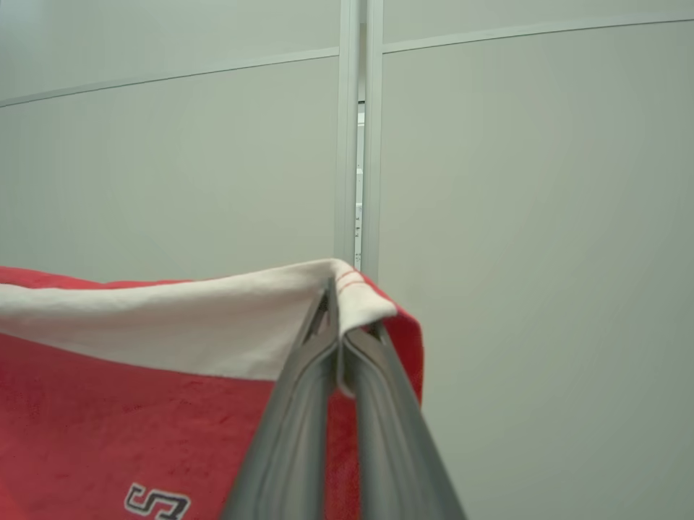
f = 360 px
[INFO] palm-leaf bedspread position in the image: not in this picture
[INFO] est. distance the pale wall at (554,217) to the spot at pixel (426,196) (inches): 6.6
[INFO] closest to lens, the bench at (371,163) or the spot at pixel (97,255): not in this picture
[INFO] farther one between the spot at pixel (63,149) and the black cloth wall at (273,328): can't see any black cloth wall
